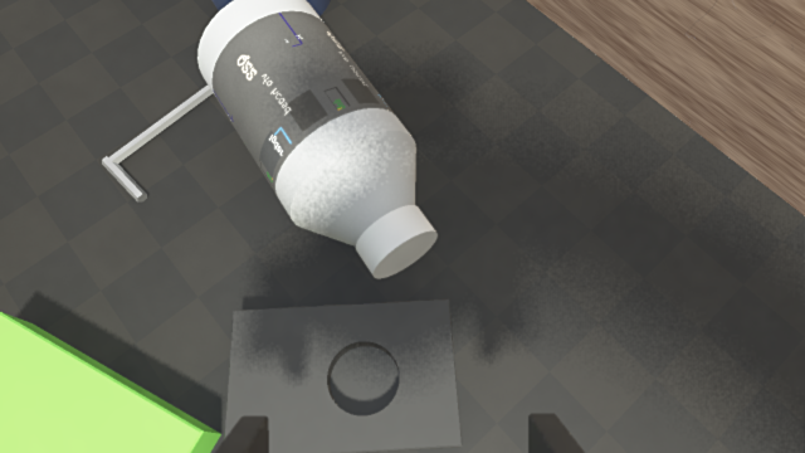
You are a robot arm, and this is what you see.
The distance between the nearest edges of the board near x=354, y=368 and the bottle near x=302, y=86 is 0.010 m.
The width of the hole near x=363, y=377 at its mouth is 0.028 m.
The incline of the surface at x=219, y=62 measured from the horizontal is 49 degrees.
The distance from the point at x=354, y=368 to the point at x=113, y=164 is 0.151 m.
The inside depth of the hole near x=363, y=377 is 0.010 m.
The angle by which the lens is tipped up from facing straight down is 24 degrees.
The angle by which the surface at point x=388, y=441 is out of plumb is 90 degrees.
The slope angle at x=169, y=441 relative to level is 0 degrees.
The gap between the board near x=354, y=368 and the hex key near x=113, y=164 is 0.077 m.
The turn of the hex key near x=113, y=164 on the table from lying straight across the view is 46 degrees.
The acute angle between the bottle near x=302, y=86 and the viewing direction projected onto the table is 33 degrees.
